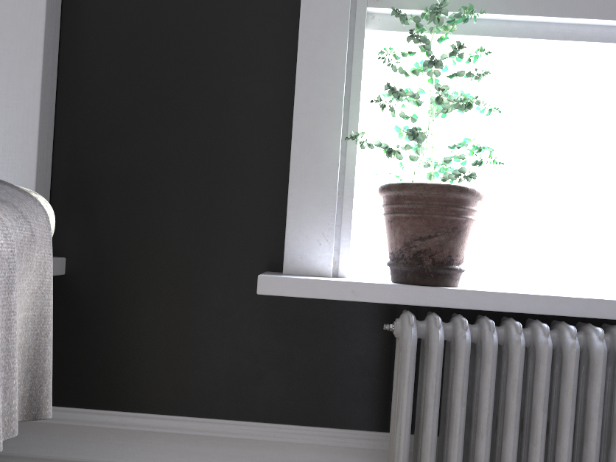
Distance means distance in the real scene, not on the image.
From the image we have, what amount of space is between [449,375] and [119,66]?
1686 mm

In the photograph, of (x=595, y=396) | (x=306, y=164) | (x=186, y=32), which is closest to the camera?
(x=595, y=396)

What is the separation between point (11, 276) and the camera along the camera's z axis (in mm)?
1314

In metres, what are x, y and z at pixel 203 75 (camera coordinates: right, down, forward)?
(-0.40, -0.60, 2.53)

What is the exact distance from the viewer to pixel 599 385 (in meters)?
2.09

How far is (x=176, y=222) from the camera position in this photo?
8.27 ft

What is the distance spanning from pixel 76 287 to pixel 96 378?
1.19ft

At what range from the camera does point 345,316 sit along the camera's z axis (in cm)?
250

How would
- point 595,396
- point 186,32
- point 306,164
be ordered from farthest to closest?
point 186,32 → point 306,164 → point 595,396

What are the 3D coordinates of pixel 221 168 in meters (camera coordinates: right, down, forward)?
(-0.33, -0.24, 2.52)

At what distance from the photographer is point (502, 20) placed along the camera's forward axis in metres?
2.46

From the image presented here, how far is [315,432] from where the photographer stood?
8.15ft

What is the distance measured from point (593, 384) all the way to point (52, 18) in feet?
7.58

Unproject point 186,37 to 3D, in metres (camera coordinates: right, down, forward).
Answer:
(-0.47, -0.74, 2.54)

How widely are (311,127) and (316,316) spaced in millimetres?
712

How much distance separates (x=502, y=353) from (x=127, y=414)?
4.67 ft

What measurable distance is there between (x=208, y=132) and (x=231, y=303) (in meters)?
0.66

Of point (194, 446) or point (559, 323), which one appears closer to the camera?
point (559, 323)

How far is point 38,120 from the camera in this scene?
2.40 meters

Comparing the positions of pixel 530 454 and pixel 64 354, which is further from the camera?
pixel 64 354

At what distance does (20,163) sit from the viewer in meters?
2.40

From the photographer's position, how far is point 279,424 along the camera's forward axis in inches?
98.2

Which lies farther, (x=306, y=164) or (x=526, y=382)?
(x=306, y=164)
